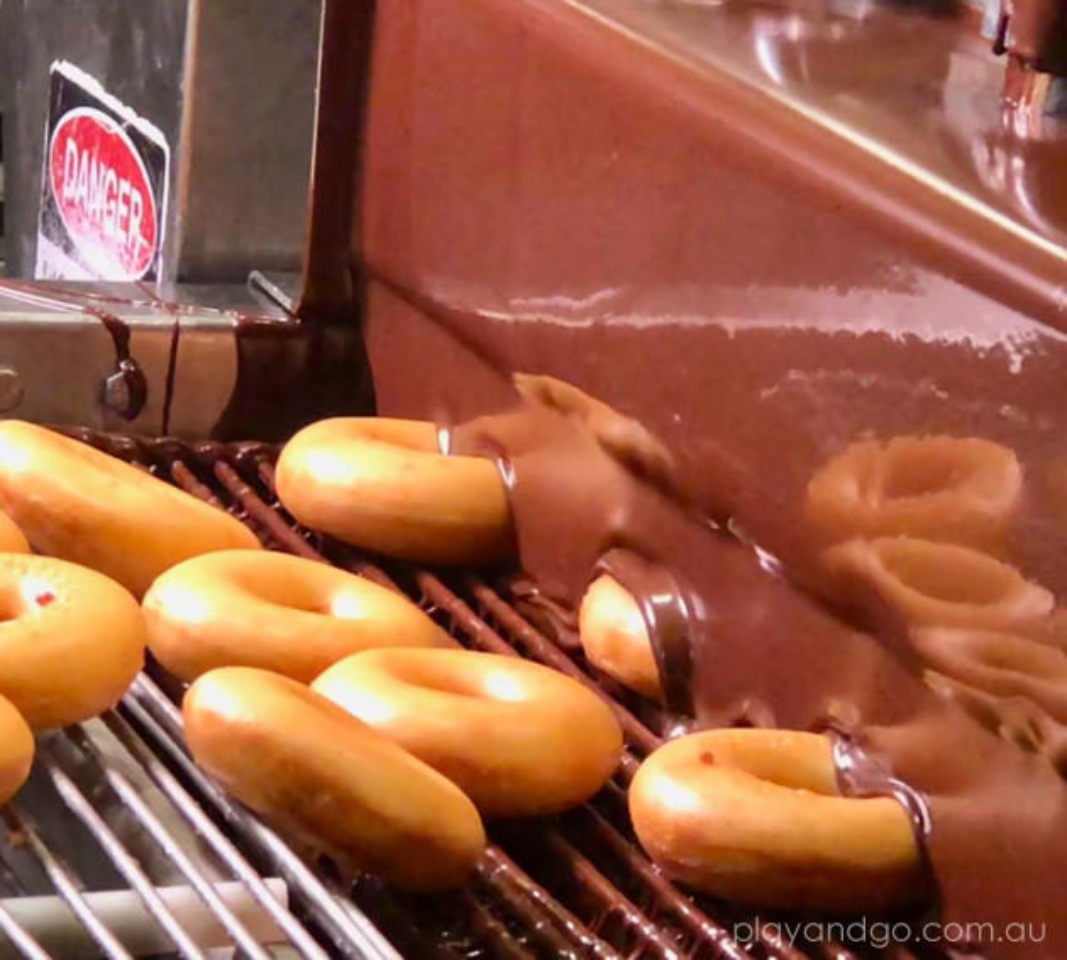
The physical length of the doughnut located at (485, 723) comes to roughly 8 cm.
Between the danger sign and the doughnut located at (485, 723), the object deeper in the scene is the danger sign.
